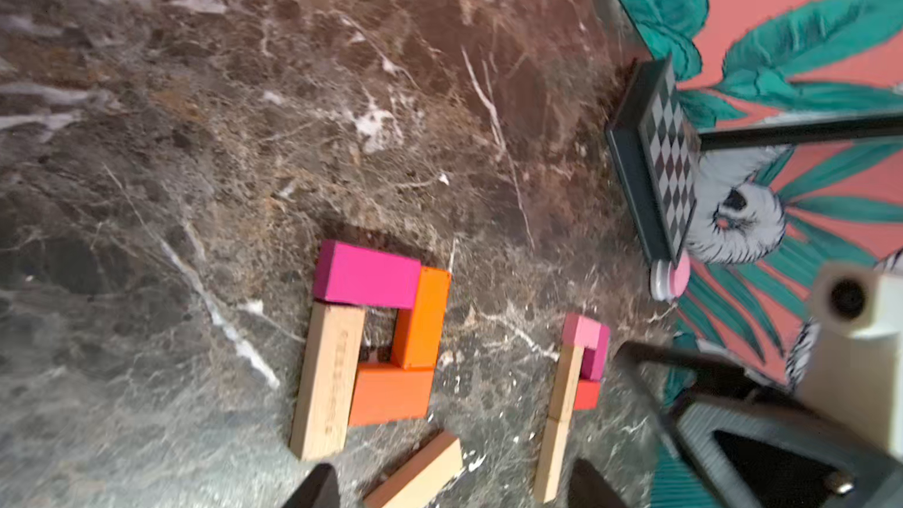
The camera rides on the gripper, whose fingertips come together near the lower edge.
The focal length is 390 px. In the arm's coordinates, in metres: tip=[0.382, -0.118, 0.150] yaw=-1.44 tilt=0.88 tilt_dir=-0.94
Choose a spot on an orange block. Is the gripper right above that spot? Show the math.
Orange block: at (418, 332)
Spot straight below the gripper: (246, 355)
Gap right in the picture ~ 0.096 m
Gap up in the picture ~ -0.006 m, ignoring height (the point only appears above the landing spot because of the viewpoint)
Picture right, in the arm's axes = (cos(yaw), sin(yaw)) = (cos(-1.44), sin(-1.44)) = (0.130, -0.991)
Picture up, in the arm's axes = (-sin(yaw), cos(yaw)) = (0.991, 0.130)
Move = gap right * picture right + gap up * picture up = 0.096 * (0.130, -0.991) + (-0.006) * (0.991, 0.130) = (0.007, -0.096) m
New position = tip + move = (0.382, -0.118) + (0.007, -0.096) = (0.389, -0.214) m
Distance to move = sqrt(0.007**2 + (-0.096)**2) = 0.096 m
Lined up (within 0.02 m)? 0.096 >= 0.02, so no
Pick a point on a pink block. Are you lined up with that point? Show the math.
Pink block: at (360, 276)
Spot straight below the gripper: (246, 355)
Gap right in the picture ~ 0.054 m
Gap up in the picture ~ 0.032 m
Picture right, in the arm's axes = (cos(yaw), sin(yaw)) = (cos(-1.44), sin(-1.44)) = (0.130, -0.991)
Picture up, in the arm's axes = (-sin(yaw), cos(yaw)) = (0.991, 0.130)
Move = gap right * picture right + gap up * picture up = 0.054 * (0.130, -0.991) + 0.032 * (0.991, 0.130) = (0.039, -0.049) m
New position = tip + move = (0.382, -0.118) + (0.039, -0.049) = (0.421, -0.167) m
Distance to move = sqrt(0.039**2 + (-0.049)**2) = 0.063 m
Lined up (within 0.02 m)? 0.063 >= 0.02, so no
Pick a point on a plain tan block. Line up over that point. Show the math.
Plain tan block: at (399, 498)
Spot straight below the gripper: (246, 355)
Gap right in the picture ~ 0.082 m
Gap up in the picture ~ -0.106 m
Picture right, in the arm's axes = (cos(yaw), sin(yaw)) = (cos(-1.44), sin(-1.44)) = (0.130, -0.991)
Picture up, in the arm's axes = (-sin(yaw), cos(yaw)) = (0.991, 0.130)
Move = gap right * picture right + gap up * picture up = 0.082 * (0.130, -0.991) + (-0.106) * (0.991, 0.130) = (-0.094, -0.095) m
New position = tip + move = (0.382, -0.118) + (-0.094, -0.095) = (0.288, -0.213) m
Distance to move = sqrt((-0.094)**2 + (-0.095)**2) = 0.134 m
Lined up before the move (within 0.02 m)? 0.134 >= 0.02, so no
